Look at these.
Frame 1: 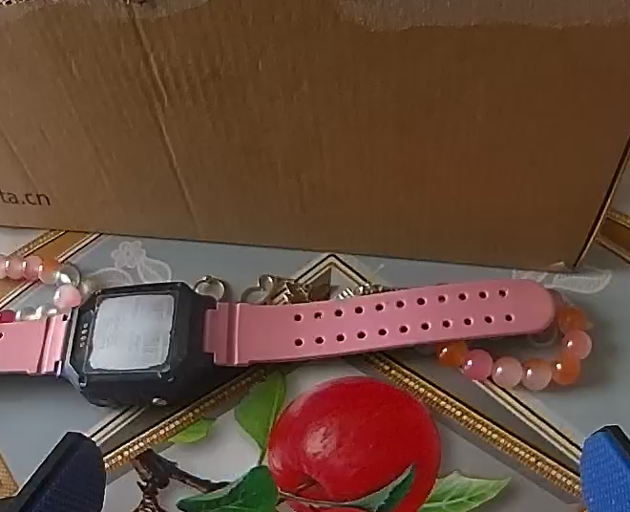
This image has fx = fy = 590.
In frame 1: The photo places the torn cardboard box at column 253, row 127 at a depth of 17.0 centimeters.
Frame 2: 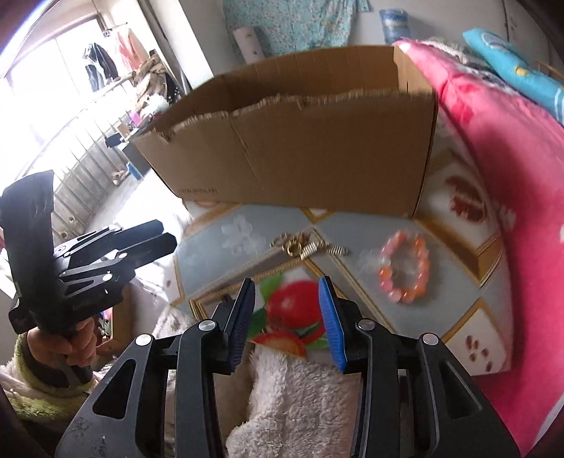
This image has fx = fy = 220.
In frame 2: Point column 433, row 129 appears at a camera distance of 9.6 centimeters.
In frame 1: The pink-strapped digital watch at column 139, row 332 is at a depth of 18.2 centimeters.
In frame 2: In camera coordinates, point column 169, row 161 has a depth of 20.8 centimeters.
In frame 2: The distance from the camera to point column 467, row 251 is 13.2 centimeters.
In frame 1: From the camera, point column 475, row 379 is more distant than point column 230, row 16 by 3.7 centimeters.
